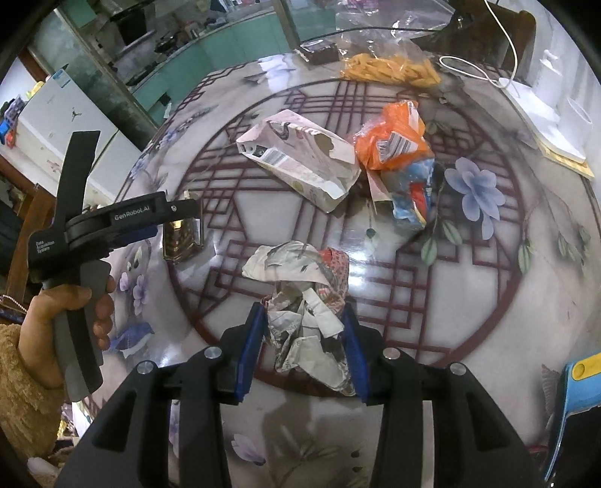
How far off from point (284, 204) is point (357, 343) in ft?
0.56

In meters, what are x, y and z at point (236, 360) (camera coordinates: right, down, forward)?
(-0.023, 0.038, 0.073)

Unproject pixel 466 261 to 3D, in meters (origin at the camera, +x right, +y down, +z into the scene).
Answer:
(0.139, 0.007, 0.158)

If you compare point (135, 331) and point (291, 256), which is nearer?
point (291, 256)

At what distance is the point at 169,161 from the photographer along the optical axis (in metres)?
0.34

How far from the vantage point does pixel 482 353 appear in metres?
0.13

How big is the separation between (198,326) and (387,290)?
0.18m

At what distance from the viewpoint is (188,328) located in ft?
0.67

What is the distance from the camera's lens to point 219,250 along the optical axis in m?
0.23

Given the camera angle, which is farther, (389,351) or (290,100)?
(290,100)

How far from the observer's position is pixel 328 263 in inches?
4.66

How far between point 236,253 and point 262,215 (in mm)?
47

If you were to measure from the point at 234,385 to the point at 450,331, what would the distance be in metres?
0.16

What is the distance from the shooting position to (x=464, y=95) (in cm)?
23.0

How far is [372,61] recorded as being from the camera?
25.0 cm

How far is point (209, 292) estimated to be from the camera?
8.33 inches

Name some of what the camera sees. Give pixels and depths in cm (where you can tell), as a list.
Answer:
- torn pink-white carton (301,158): 21.2 cm
- orange wrapper (393,143): 13.8 cm
- white cable (516,61)
- blue wrapper (413,199): 16.1 cm

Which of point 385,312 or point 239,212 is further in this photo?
point 239,212
